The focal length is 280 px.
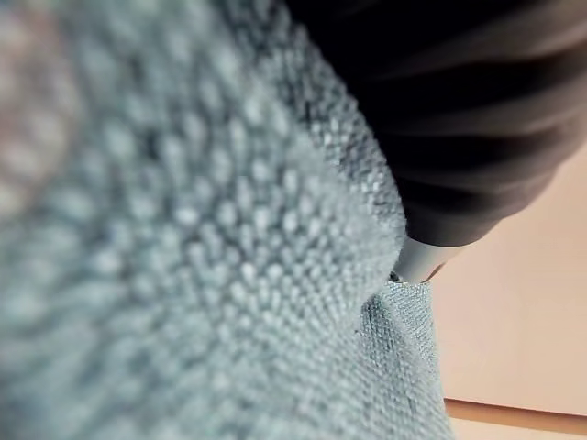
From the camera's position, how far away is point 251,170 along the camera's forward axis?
58mm

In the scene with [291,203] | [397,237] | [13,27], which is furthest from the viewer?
[397,237]

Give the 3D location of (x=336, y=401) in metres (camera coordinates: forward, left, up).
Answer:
(0.081, -0.010, -0.050)

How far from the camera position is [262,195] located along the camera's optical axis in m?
0.06

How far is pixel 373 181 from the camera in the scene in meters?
0.09

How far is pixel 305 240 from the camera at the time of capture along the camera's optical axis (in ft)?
0.22

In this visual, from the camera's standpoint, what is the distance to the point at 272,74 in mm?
61

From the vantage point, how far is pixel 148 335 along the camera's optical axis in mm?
57

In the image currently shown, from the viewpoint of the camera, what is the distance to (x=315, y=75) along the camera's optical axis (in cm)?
6.9

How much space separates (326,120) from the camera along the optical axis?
7.3 centimetres

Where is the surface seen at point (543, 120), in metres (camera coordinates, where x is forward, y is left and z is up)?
(0.057, -0.050, 0.022)

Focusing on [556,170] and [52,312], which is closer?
[52,312]

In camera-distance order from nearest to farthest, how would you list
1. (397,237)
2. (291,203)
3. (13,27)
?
1. (13,27)
2. (291,203)
3. (397,237)

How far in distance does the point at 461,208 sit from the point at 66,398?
0.339 feet

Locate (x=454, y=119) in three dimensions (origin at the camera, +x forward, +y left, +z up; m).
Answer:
(0.063, -0.035, 0.025)

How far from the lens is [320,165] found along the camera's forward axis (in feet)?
0.23

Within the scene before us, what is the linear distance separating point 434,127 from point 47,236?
8.3 centimetres

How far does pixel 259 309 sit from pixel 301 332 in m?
0.01

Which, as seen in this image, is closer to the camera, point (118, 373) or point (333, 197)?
point (118, 373)

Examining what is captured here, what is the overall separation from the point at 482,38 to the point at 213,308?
7.3 cm

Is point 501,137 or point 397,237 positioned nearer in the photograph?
point 501,137

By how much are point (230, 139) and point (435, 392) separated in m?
0.11
